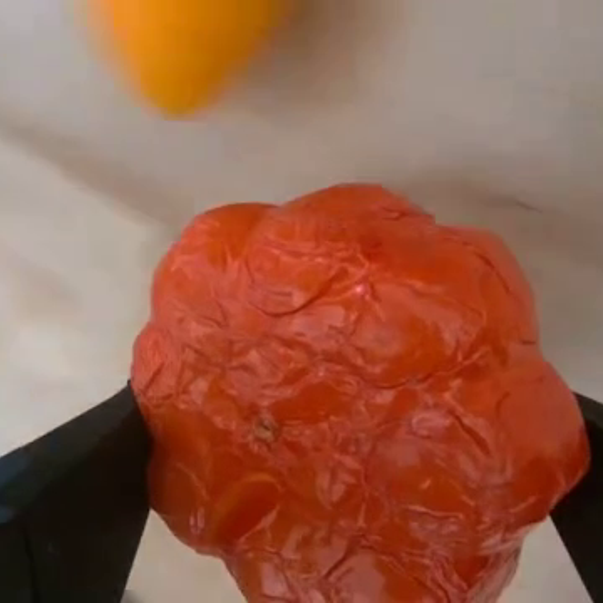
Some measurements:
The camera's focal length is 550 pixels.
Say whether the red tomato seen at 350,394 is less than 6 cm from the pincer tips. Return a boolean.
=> true
